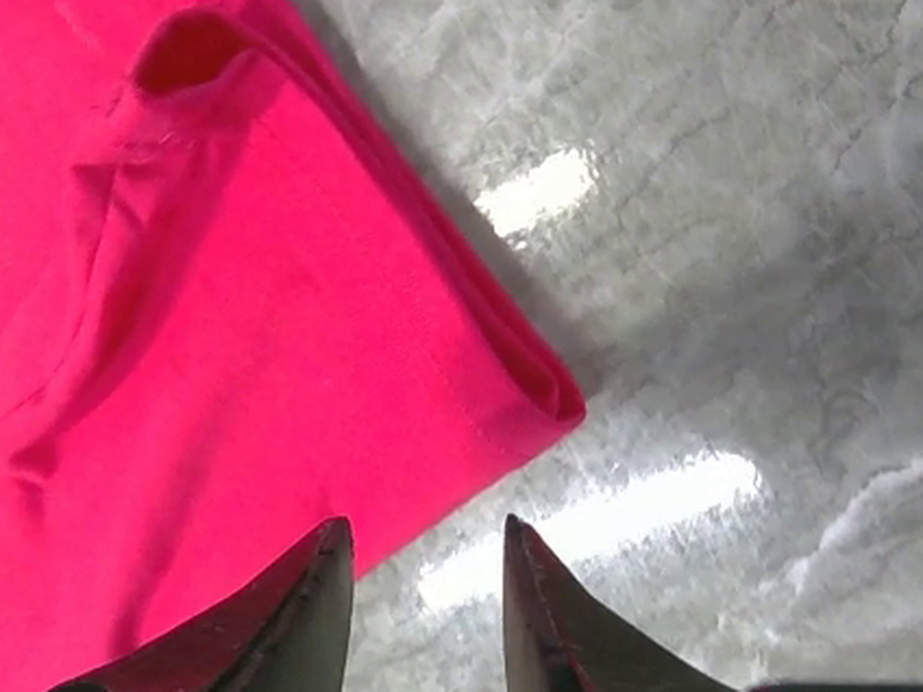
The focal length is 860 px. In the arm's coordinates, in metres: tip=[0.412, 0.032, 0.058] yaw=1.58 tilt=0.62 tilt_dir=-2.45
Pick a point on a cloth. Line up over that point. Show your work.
Cloth: at (53, 399)
Where the gripper would land: (506, 460)
Gap right in the picture: about -0.124 m
Gap up in the picture: about -0.004 m
Picture right, in the arm's axes = (cos(yaw), sin(yaw)) = (cos(1.58), sin(1.58)) = (-0.009, 1.000)
Picture up, in the arm's axes = (-sin(yaw), cos(yaw)) = (-1.000, -0.009)
Move = gap right * picture right + gap up * picture up = -0.124 * (-0.009, 1.000) + (-0.004) * (-1.000, -0.009) = (0.005, -0.124) m
New position = tip + move = (0.412, 0.032) + (0.005, -0.124) = (0.417, -0.092) m
Length of the move = sqrt(0.005^2 + (-0.124)^2) = 0.124 m
Already lined up (within 0.02 m)? 0.124 >= 0.02, so no
